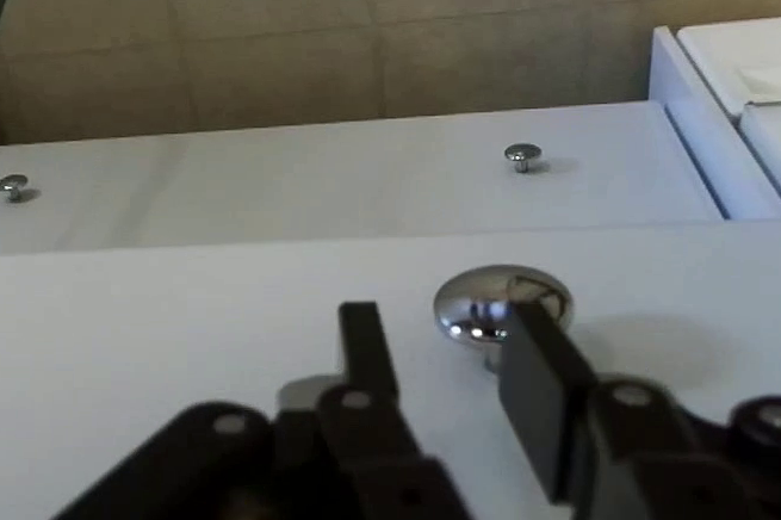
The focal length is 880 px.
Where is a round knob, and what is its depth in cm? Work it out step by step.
Position in the image: (476, 296)
Edges: (451, 338), (552, 277)
Apparent span = √((552 - 451)² + (338 - 277)²) = 118 px
True span ≈ 2.8 cm
Distance = focal length · true span / apparent span = 880 · 2.8 / 118 = 20.9 cm
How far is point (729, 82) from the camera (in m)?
0.731
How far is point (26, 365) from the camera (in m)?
0.229
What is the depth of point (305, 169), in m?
0.797
